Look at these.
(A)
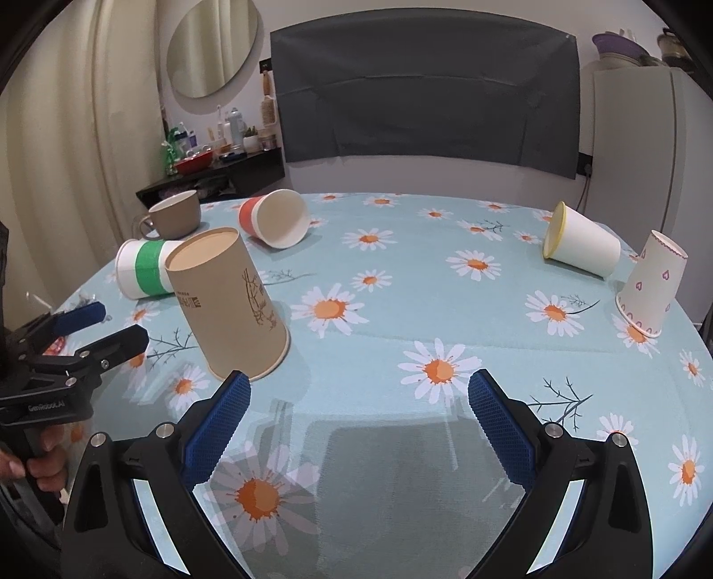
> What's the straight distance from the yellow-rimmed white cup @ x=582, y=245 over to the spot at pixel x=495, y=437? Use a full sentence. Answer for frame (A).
The yellow-rimmed white cup @ x=582, y=245 and the spot at pixel x=495, y=437 sit about 26.7 cm from each other.
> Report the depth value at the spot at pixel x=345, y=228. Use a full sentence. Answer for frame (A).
The distance between the camera and the spot at pixel x=345, y=228 comes out to 36.4 cm.
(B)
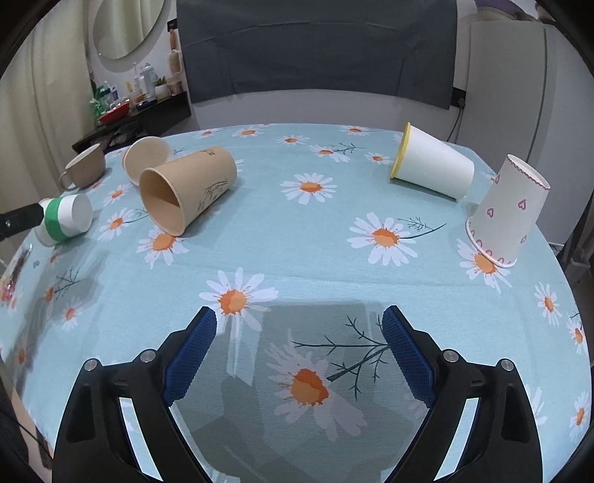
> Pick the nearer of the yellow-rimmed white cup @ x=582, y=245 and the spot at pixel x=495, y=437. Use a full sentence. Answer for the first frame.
Comparing how far the yellow-rimmed white cup @ x=582, y=245 and the spot at pixel x=495, y=437 are from the camera, the nearer is the spot at pixel x=495, y=437.
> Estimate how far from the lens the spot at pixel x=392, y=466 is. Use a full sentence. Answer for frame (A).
In camera coordinates, the spot at pixel x=392, y=466 has a depth of 12.0 cm.
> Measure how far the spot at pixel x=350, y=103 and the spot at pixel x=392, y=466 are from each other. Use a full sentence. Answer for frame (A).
The straight-line distance between the spot at pixel x=350, y=103 and the spot at pixel x=392, y=466 is 105.0 cm.
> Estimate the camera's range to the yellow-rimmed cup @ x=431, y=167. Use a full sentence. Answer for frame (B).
Seen from the camera, the yellow-rimmed cup @ x=431, y=167 lies at a depth of 20.3 cm.
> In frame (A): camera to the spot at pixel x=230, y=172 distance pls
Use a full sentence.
The depth of the spot at pixel x=230, y=172 is 77.2 cm.
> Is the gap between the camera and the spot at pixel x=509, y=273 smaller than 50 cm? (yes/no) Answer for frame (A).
Yes
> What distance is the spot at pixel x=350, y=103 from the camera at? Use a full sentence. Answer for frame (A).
The spot at pixel x=350, y=103 has a depth from the camera of 81.6 cm.
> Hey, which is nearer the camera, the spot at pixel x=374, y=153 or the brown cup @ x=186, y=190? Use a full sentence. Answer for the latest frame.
Of the spot at pixel x=374, y=153 and the brown cup @ x=186, y=190, the lower depth value goes to the brown cup @ x=186, y=190.
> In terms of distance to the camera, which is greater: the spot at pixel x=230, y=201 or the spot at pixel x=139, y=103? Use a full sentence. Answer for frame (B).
Of the spot at pixel x=230, y=201 and the spot at pixel x=139, y=103, the one farther from the camera is the spot at pixel x=139, y=103.
